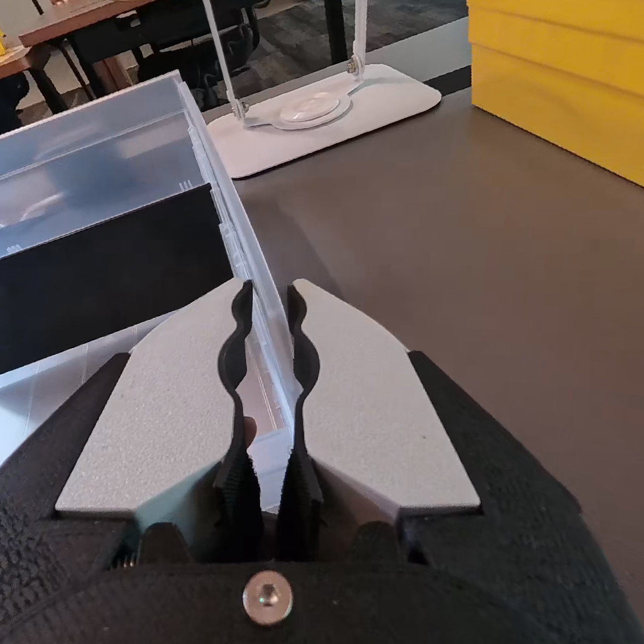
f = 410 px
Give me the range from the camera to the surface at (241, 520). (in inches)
Roughly 6 inches from the viewpoint.
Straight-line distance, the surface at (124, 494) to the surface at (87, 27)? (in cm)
Estimated: 169 centimetres.
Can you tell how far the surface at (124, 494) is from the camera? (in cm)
That's 6 centimetres.
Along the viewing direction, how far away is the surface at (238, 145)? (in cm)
Maybe 42 centimetres.
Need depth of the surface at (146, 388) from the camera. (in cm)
It's 8 centimetres away.
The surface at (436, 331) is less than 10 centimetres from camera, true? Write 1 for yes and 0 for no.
0
